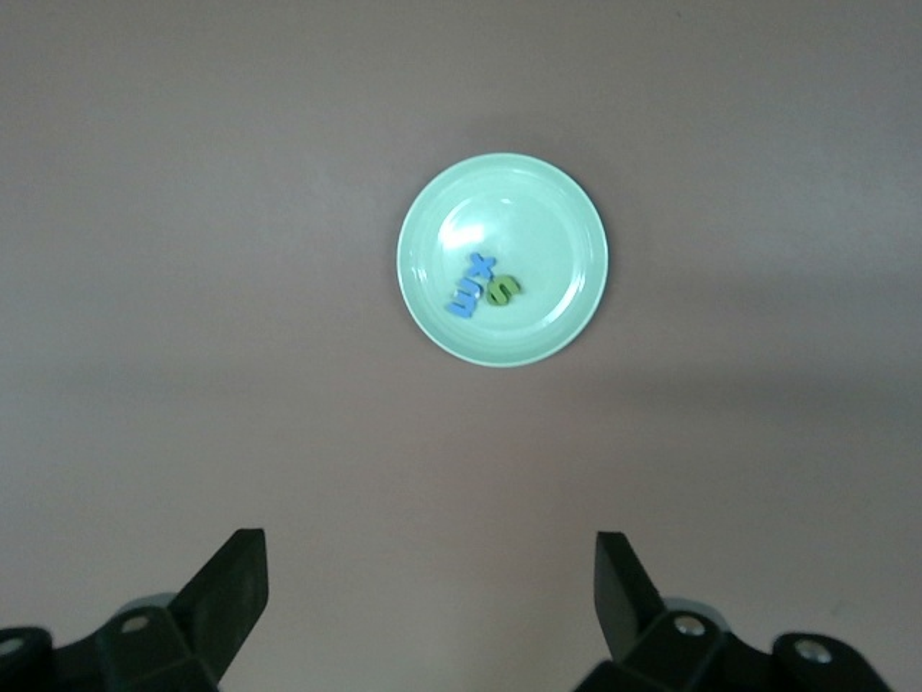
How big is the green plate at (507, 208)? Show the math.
Actual span ≈ 20.0 cm
Edges: (502, 153), (502, 365)
Span in pixels = 365 − 153 = 212 px
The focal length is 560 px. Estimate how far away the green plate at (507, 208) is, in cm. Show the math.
Depth = focal length × actual span ÷ span in pixels = 560 × 20.0 ÷ 212 = 52.8 cm
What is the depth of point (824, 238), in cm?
51.1
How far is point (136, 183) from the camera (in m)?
0.589
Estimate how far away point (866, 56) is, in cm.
48.0
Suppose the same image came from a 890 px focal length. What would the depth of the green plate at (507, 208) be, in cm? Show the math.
Depth = focal length × actual span ÷ span in pixels = 890 × 20.0 ÷ 212 = 84.0 cm
